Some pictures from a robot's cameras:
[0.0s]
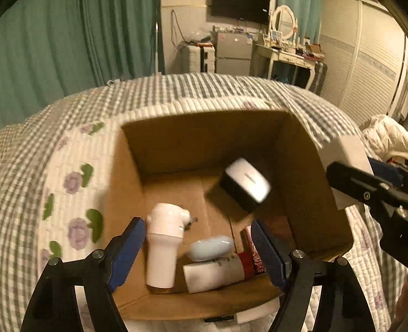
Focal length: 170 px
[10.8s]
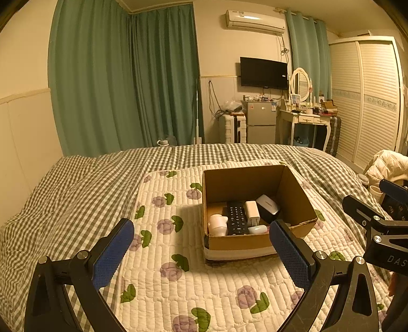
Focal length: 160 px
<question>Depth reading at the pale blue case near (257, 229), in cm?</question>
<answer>Approximately 31.1 centimeters</answer>
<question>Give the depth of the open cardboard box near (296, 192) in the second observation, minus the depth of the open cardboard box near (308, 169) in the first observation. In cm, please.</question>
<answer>15.5 centimeters</answer>
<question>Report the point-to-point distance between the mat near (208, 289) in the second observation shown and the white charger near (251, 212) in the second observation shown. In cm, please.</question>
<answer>Approximately 19.1 centimeters</answer>
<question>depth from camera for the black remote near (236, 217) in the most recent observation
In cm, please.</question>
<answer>Approximately 35.0 centimeters</answer>
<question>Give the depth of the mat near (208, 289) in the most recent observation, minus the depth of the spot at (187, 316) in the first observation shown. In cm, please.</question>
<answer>15.1 centimeters</answer>
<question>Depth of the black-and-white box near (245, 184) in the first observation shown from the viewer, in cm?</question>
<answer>Approximately 21.2 centimeters</answer>
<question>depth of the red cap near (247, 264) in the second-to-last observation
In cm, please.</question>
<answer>Approximately 15.9 centimeters</answer>
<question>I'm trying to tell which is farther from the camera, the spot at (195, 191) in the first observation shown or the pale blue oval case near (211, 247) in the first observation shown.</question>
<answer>The spot at (195, 191) in the first observation shown</answer>
